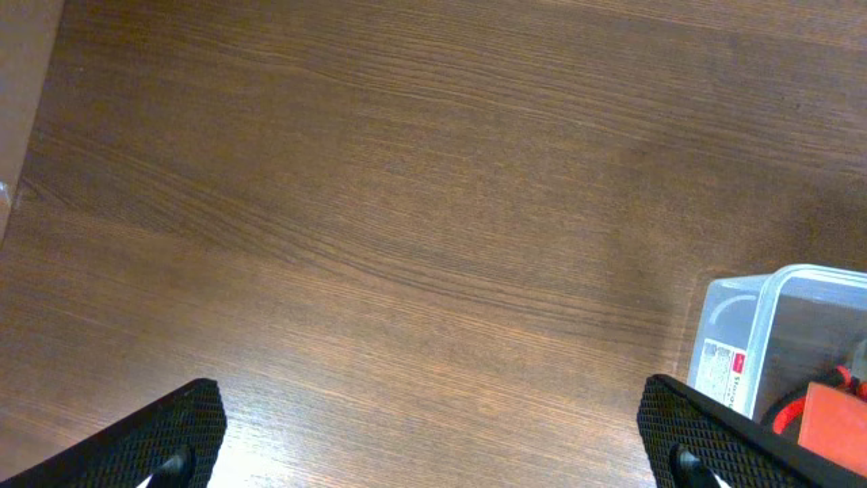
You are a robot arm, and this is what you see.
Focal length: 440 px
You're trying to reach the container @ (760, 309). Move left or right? Going by the photo, right.
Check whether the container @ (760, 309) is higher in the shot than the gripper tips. Yes.
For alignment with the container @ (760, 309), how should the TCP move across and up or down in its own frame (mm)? You'd move 193 millimeters right and 76 millimeters down.
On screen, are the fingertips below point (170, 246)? Yes.
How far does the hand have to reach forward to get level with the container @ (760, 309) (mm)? 145 millimeters.
